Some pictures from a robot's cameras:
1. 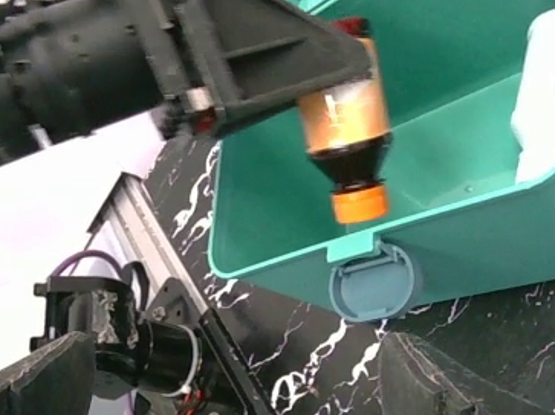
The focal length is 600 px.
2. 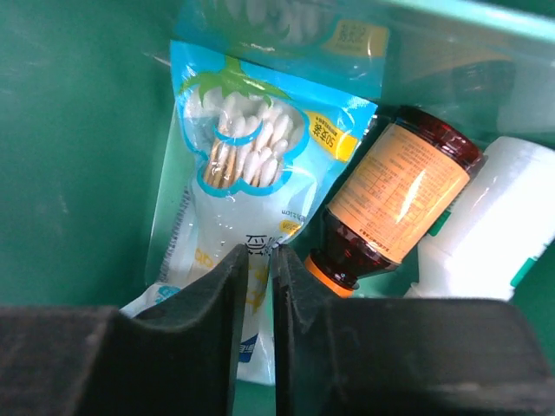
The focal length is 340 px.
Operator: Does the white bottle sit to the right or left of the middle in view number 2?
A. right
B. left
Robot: A
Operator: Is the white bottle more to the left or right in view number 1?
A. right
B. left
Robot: A
